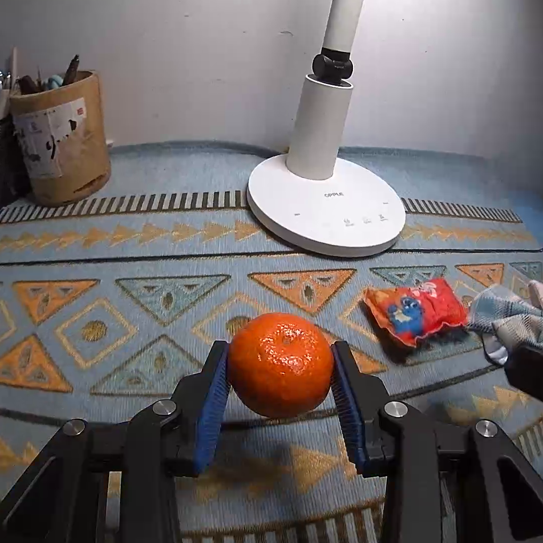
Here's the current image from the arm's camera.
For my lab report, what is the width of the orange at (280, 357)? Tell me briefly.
About 3.7cm across.
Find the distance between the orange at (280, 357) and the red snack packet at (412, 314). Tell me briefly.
Somewhere around 13.5cm.
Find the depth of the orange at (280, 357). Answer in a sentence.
I'd say 9.8cm.
